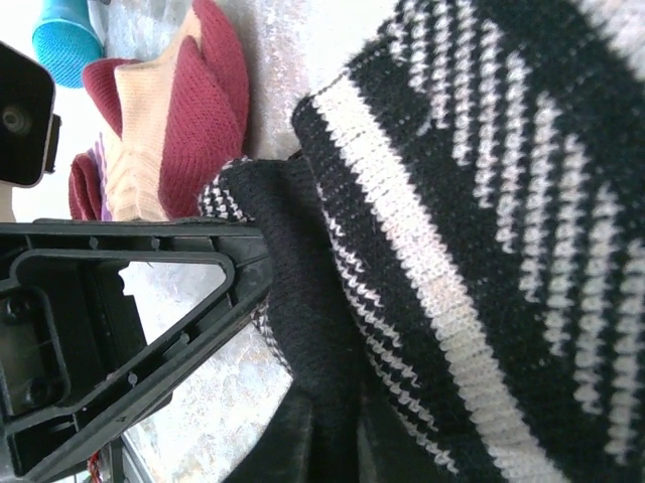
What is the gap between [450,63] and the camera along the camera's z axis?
69 millimetres

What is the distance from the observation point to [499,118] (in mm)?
64

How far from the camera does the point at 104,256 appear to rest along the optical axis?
0.316ft

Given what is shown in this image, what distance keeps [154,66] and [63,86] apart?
0.181 metres

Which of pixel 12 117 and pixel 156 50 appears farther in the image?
pixel 156 50

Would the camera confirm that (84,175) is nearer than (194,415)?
No

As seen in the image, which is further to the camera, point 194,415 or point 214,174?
point 194,415

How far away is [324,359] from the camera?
0.079 m

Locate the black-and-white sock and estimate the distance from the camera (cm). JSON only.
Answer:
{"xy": [484, 221], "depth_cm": 6.7}

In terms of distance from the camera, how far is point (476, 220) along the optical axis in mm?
68

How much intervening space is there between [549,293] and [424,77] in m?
0.043

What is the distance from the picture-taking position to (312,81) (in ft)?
0.361

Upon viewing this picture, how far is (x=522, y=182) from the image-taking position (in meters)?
0.063

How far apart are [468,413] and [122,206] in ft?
0.770

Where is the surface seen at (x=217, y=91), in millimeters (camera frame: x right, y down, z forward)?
(-33, -45, 118)

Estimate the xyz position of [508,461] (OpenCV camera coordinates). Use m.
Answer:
(0.032, 0.039, 0.068)

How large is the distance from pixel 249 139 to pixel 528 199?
0.336ft

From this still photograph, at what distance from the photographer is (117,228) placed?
9.7 centimetres
